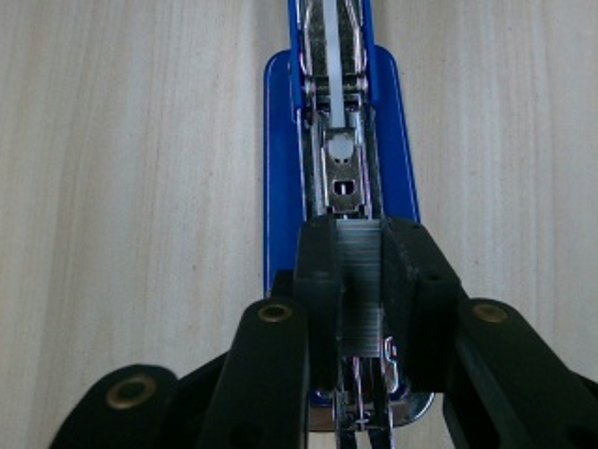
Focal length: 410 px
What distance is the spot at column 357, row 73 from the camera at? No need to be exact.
That's 12 cm.
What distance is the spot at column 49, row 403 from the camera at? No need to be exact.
That's 15 cm.
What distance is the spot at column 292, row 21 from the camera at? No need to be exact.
That's 13 cm.
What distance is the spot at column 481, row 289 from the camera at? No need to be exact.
That's 15 cm.
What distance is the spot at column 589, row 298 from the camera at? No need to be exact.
That's 14 cm.
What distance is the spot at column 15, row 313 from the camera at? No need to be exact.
That's 15 cm.
